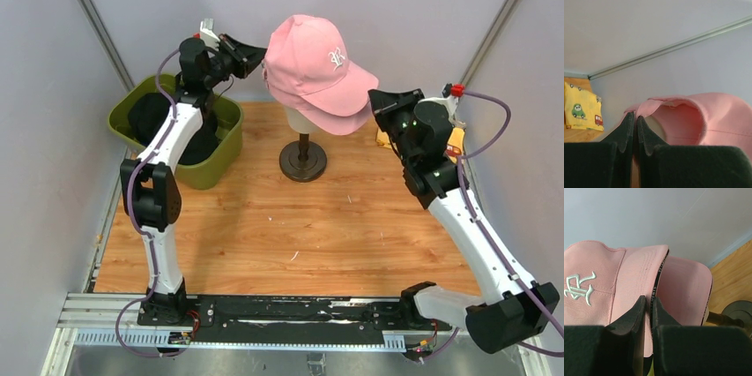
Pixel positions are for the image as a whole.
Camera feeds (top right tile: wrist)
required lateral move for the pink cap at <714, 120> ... right
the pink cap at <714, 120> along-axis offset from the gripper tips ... 0.9cm
